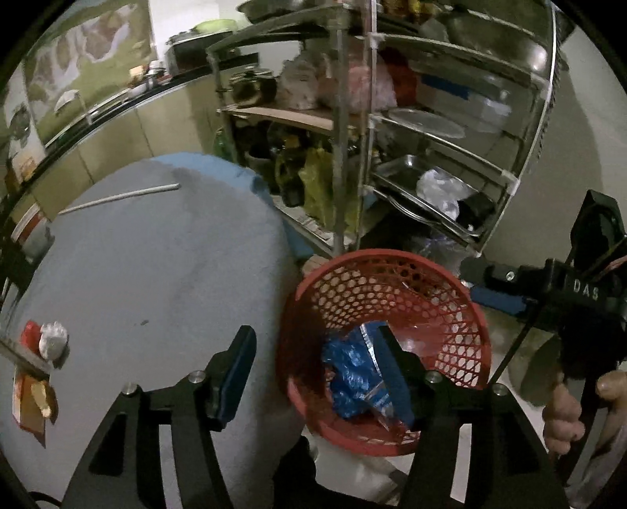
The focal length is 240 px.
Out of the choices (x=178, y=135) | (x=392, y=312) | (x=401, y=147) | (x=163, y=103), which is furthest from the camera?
(x=178, y=135)

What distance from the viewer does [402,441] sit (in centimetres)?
17.0

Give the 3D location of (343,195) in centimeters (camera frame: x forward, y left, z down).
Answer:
(59.8, -7.7, -18.8)

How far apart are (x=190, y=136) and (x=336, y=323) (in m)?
1.516

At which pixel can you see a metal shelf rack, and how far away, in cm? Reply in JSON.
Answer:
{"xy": [431, 129], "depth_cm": 36.9}

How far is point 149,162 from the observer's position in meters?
0.448

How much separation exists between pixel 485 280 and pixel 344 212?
0.550 meters

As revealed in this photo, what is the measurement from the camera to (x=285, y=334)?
0.221 metres

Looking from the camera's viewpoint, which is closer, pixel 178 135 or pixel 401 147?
pixel 401 147

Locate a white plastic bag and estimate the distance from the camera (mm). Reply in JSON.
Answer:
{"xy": [439, 188], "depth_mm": 487}

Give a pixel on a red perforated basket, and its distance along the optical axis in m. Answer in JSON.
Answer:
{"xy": [451, 294], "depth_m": 0.270}

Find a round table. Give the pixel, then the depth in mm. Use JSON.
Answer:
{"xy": [157, 266], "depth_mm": 235}

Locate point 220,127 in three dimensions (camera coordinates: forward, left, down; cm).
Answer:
(132.2, 62.3, -94.3)

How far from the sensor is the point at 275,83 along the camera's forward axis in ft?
2.313

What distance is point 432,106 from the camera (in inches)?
19.33

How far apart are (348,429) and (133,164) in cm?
73.8

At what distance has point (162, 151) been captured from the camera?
45.48 inches

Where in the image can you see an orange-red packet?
(33, 407)

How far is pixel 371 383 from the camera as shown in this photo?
0.257m

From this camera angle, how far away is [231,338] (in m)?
0.182

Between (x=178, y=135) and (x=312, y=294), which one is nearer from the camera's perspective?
(x=312, y=294)

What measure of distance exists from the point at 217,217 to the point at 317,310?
17.0 cm
